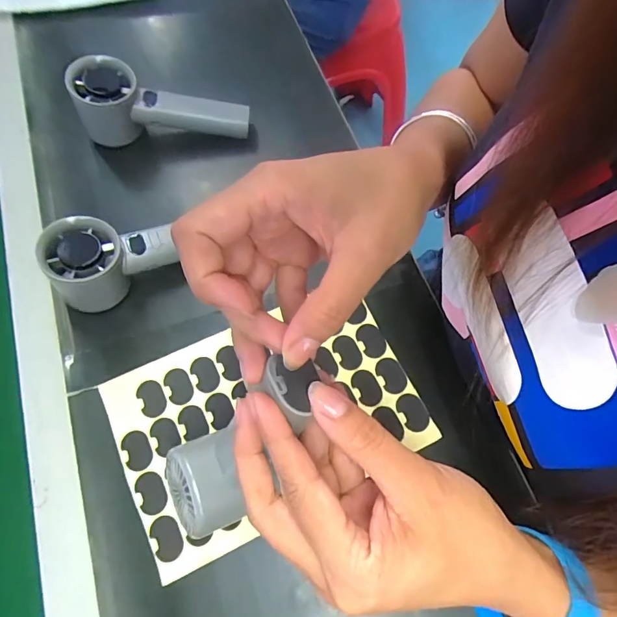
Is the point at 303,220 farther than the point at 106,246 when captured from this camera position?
No

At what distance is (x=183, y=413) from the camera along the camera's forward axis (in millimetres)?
333

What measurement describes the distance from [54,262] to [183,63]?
341mm

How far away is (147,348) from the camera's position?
13.68 inches

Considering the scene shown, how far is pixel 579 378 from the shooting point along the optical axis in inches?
7.57

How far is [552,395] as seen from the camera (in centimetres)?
20.1

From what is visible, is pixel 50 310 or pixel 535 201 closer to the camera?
pixel 535 201

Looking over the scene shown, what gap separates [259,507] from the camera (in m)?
0.184

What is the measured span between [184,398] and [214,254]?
0.671 ft

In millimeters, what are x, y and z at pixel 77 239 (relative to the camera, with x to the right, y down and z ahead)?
(-173, -52, 325)

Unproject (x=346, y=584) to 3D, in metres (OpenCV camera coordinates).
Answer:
(0.014, 0.100, 0.157)

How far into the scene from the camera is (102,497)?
0.313 m

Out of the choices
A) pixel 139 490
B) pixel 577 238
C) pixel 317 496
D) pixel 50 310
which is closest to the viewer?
pixel 317 496

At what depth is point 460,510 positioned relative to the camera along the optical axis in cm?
16.9

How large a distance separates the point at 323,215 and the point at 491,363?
0.397 ft

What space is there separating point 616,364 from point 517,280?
0.056 metres

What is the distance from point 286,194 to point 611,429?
0.536ft

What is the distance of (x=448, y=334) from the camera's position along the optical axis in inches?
13.78

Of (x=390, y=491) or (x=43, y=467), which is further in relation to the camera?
(x=43, y=467)

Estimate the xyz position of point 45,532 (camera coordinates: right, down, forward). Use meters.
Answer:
(-0.180, 0.154, 0.298)

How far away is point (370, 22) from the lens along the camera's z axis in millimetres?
830

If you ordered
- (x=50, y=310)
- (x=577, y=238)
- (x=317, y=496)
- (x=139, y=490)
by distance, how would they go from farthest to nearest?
(x=50, y=310) > (x=139, y=490) > (x=577, y=238) > (x=317, y=496)
